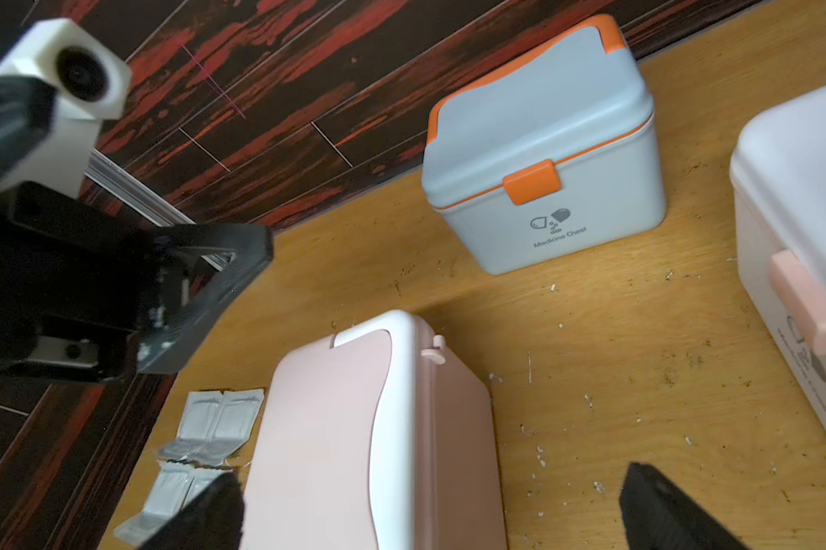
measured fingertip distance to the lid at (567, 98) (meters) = 0.330
